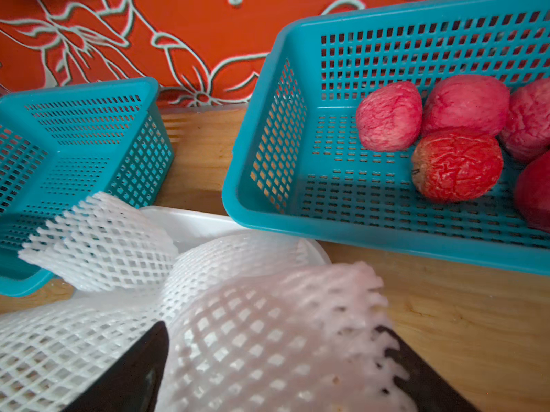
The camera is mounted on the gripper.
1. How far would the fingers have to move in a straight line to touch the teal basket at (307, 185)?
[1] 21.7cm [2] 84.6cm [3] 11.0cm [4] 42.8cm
1
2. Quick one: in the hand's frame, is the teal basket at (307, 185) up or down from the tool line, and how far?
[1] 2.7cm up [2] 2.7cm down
2
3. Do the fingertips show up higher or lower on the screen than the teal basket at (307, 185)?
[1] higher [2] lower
2
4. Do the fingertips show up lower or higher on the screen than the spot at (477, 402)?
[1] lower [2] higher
2
